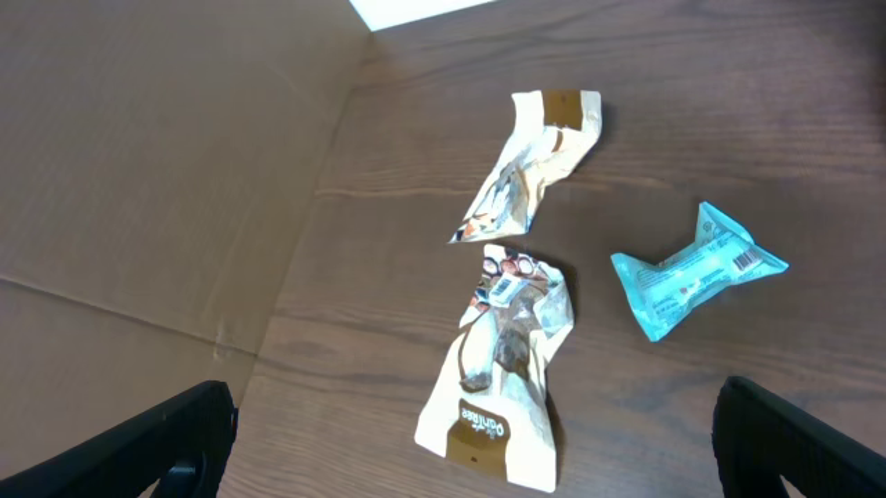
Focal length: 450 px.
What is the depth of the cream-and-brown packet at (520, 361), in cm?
42.1
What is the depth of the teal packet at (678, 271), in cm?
37.4
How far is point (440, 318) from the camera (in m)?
0.520
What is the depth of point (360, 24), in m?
0.804
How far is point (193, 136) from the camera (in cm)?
53.9
